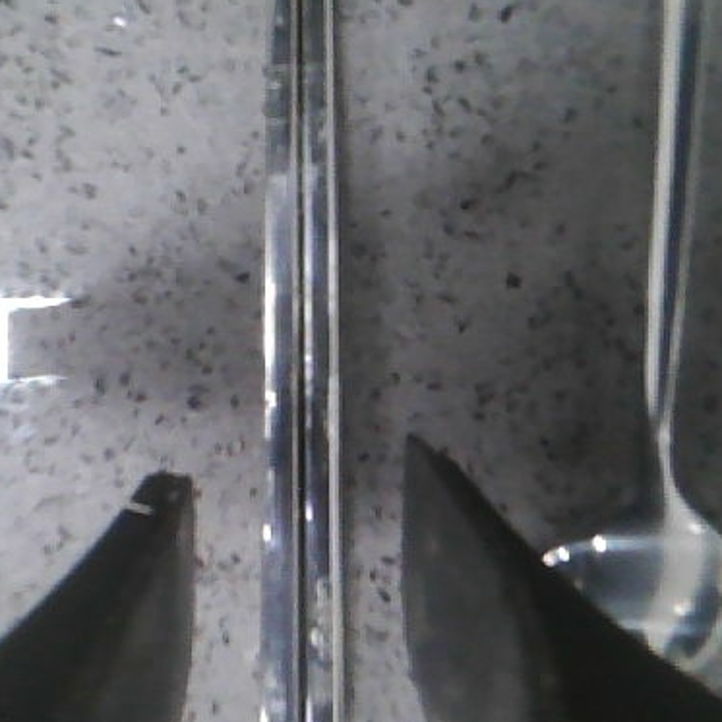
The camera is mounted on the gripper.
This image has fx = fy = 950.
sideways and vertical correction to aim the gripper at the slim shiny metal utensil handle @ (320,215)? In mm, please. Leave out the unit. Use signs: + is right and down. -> 2, -27
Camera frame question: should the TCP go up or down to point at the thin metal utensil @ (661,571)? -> down
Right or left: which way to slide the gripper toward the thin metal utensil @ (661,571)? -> right
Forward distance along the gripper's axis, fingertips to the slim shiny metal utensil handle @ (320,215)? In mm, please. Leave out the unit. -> 48
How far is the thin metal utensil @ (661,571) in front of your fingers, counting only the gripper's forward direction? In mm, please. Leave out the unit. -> 36
